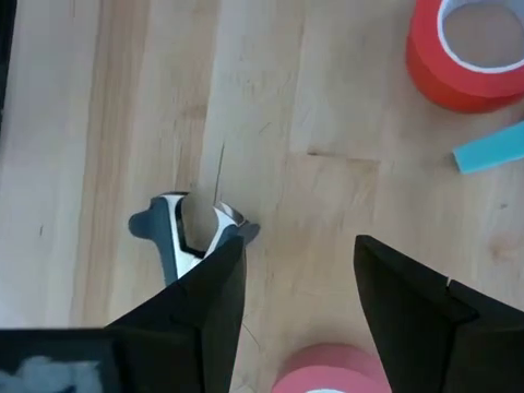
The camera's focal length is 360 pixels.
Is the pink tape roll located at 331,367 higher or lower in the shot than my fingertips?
lower
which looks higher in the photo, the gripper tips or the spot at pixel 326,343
the gripper tips
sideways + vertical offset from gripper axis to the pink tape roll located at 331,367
right by 0.5in; down by 2.4in
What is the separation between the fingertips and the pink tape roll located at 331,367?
2.5in
